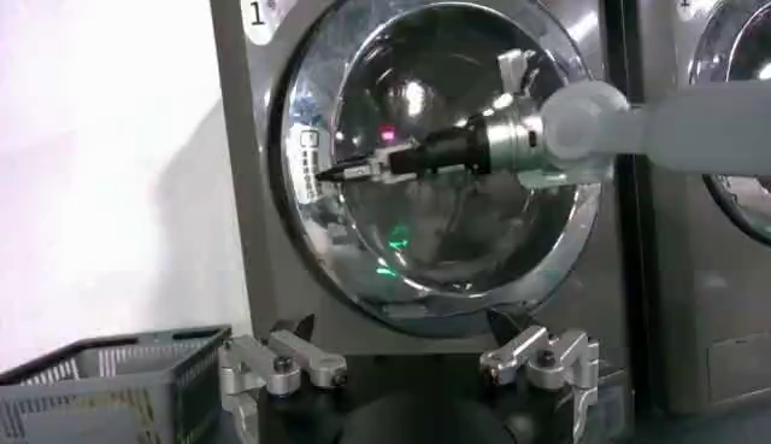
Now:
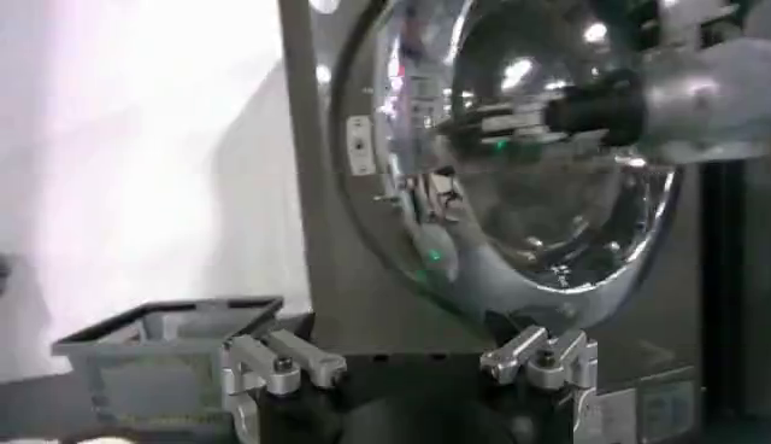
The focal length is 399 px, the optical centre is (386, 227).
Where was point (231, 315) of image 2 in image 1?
[175, 347]
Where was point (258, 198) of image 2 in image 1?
[206, 226]
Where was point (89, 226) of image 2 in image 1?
[17, 260]
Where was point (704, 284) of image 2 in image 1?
[626, 293]
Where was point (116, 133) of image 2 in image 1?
[51, 161]
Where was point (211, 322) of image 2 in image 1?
[153, 356]
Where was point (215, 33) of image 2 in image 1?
[160, 61]
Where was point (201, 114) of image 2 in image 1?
[145, 141]
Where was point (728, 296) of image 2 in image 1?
[647, 303]
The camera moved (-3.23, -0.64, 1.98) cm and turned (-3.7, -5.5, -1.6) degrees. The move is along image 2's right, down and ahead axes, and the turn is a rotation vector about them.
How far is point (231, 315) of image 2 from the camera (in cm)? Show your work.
Match in image 1: (175, 347)
Lens distortion: small
With the camera's turn undone = (175, 347) rotated by (3.7, 5.5, 1.6) degrees = (222, 310)
Shift in x = 222 − 231 = -9 px, too small to triangulate
Depth ≈ 100.4 cm
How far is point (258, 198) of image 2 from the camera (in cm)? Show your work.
Match in image 1: (206, 226)
Lens distortion: small
With the camera's turn undone = (206, 226) rotated by (3.7, 5.5, 1.6) degrees = (250, 196)
Shift in x = 250 − 258 = -8 px, too small to triangulate
Depth ≈ 121.4 cm
